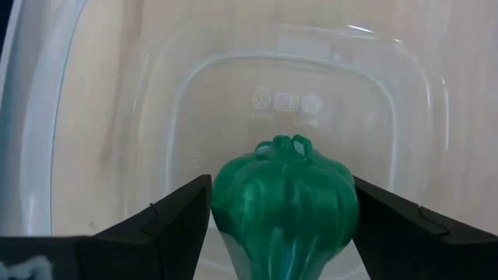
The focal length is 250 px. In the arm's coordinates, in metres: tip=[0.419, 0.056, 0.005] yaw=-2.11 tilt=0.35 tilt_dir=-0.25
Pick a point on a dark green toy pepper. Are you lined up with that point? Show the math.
Dark green toy pepper: at (284, 201)
Going straight down, the gripper lands at: (274, 183)
Offset right in the picture ≈ 0.003 m
Offset up in the picture ≈ 0.001 m
Picture right, in the arm's axes = (cos(yaw), sin(yaw)) = (cos(-2.11), sin(-2.11)) = (-0.513, -0.858)
Picture up, in the arm's axes = (-sin(yaw), cos(yaw)) = (0.858, -0.513)
Move = offset right × picture right + offset up × picture up = 0.003 × (-0.513, -0.858) + 0.001 × (0.858, -0.513) = (-0.001, -0.003) m
Target = tip + move = (0.419, 0.056) + (-0.001, -0.003) = (0.418, 0.053) m
Length of the move = √((-0.001)² + (-0.003)²) = 0.003 m
Lined up (within 0.02 m)? 0.003 < 0.02, so yes
